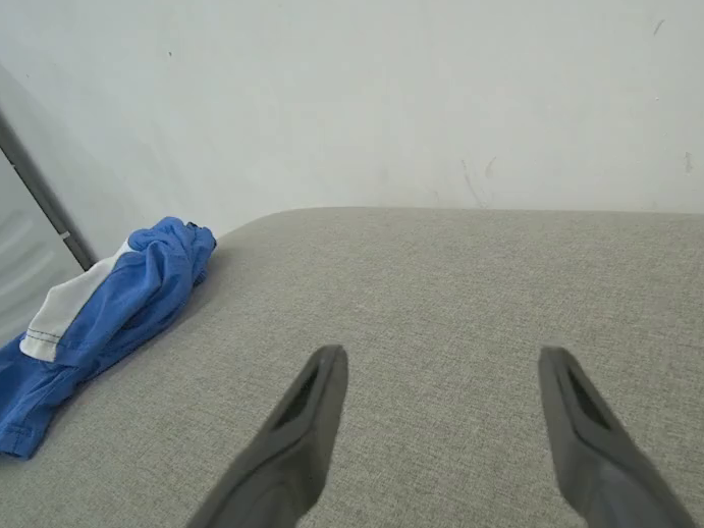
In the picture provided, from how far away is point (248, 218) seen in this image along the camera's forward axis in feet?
3.444

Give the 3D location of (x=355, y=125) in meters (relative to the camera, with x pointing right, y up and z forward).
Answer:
(0.006, 0.193, 0.728)

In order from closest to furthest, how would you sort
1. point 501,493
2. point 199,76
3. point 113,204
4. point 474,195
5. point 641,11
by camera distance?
point 501,493 → point 641,11 → point 474,195 → point 199,76 → point 113,204

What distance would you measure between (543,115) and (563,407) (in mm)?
515

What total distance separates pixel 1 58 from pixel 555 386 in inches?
64.50

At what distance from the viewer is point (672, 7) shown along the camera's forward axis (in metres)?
0.401

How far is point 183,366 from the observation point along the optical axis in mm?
375

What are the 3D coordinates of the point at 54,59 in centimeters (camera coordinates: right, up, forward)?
(-62.1, 43.0, 119.6)

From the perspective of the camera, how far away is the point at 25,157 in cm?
164.9

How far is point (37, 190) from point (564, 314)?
1738 mm

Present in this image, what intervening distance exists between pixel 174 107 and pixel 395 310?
810 millimetres

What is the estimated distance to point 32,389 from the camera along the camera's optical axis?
0.401m

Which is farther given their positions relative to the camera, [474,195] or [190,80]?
[190,80]

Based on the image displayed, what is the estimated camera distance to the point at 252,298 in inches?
17.08

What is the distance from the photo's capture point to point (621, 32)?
43.9 centimetres

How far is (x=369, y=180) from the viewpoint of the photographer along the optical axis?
76.8 centimetres

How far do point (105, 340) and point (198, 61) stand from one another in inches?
23.95

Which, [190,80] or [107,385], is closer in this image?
[107,385]

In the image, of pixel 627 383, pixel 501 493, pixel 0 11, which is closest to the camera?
pixel 501 493

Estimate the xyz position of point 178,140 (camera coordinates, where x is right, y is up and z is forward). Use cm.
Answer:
(-32.7, 23.6, 105.6)

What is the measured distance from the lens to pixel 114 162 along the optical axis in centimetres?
129.1

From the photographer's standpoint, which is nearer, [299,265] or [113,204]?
[299,265]

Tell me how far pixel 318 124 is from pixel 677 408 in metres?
0.668
